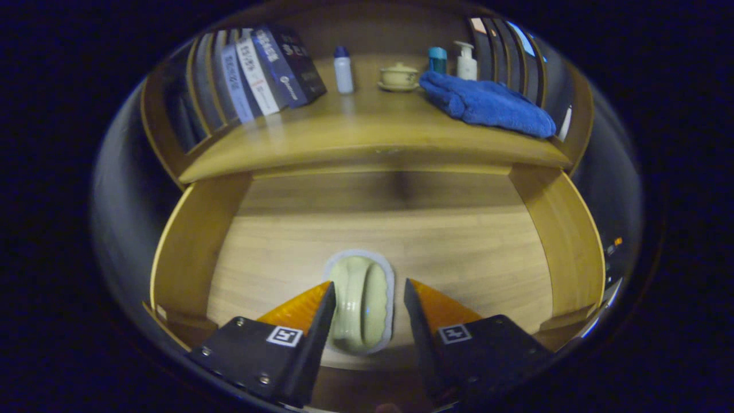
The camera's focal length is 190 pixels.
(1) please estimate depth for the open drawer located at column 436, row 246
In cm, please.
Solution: 22.9
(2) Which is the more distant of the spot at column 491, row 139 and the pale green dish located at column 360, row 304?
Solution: spot at column 491, row 139
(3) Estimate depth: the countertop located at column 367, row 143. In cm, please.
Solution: 16.0
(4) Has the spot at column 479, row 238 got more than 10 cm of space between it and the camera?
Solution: Yes
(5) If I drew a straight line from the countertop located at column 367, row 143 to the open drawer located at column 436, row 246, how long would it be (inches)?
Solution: 6.5
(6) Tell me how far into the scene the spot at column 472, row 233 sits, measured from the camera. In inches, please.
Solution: 9.4
